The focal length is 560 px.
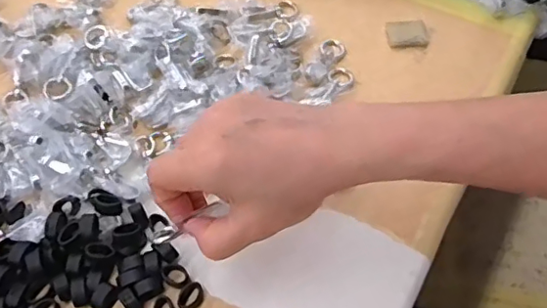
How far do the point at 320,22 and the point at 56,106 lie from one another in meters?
0.252

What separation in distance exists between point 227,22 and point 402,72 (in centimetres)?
16.8

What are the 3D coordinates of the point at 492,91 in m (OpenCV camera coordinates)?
(0.195, -0.056, 0.495)

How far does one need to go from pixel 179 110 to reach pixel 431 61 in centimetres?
23.3

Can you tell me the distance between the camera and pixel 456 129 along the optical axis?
0.321 meters

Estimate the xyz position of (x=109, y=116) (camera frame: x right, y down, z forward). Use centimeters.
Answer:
(-13.7, -3.1, 46.7)

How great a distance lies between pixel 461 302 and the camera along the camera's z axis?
83.5 cm

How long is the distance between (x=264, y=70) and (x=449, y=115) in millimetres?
193

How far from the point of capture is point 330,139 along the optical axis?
0.320 meters

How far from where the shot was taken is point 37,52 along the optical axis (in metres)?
0.473

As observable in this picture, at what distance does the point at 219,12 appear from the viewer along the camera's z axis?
52.0 centimetres

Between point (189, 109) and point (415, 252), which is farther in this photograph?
point (189, 109)

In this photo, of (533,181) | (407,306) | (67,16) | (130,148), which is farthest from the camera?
(67,16)

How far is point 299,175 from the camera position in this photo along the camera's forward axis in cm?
32.0

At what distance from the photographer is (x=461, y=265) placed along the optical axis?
866 mm

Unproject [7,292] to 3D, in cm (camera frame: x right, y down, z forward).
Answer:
(-18.2, 9.5, 38.3)

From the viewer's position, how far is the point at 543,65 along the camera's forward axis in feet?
3.507

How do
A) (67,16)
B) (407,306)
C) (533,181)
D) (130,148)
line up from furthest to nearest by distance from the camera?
(67,16), (130,148), (407,306), (533,181)

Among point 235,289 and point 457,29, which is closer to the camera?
point 235,289

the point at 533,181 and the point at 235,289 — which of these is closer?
the point at 533,181

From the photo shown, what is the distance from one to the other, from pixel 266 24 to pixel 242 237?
0.831 ft

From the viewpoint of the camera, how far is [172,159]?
0.325 meters

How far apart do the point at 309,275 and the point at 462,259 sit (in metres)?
0.540
